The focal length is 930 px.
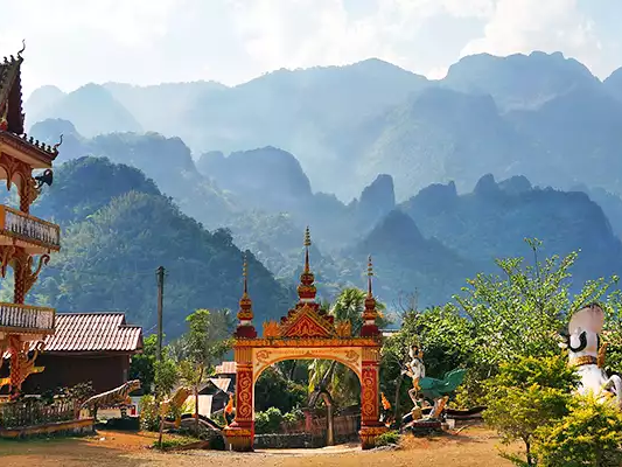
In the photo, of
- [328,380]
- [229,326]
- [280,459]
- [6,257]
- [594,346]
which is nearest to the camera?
[594,346]

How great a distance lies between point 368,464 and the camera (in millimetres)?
16859

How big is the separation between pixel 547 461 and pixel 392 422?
13614 mm

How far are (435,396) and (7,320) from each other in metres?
10.2

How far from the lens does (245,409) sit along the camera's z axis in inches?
827

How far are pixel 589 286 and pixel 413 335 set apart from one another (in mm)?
7143

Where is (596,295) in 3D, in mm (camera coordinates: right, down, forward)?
(7570, 1656, 24285)

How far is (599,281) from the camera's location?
24.7m

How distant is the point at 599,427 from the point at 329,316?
10985mm

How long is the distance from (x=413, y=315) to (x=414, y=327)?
56 cm

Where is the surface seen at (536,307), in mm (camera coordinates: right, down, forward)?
(5939, 1957, 24284)

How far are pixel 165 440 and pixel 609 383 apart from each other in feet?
34.9

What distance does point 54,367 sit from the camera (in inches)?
1229

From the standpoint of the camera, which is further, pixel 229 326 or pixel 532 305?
pixel 229 326

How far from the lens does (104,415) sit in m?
28.8

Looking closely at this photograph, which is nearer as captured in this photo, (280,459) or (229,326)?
(280,459)

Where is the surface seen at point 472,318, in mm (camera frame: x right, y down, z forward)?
(5014, 2636, 28793)

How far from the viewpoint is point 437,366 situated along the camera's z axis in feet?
95.8

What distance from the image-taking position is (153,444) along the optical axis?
20.4m

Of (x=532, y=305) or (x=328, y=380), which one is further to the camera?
(x=328, y=380)

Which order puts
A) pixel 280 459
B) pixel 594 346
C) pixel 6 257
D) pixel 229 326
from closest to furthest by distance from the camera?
pixel 594 346, pixel 280 459, pixel 6 257, pixel 229 326

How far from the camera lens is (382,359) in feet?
98.1

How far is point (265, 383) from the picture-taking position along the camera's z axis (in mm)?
35630
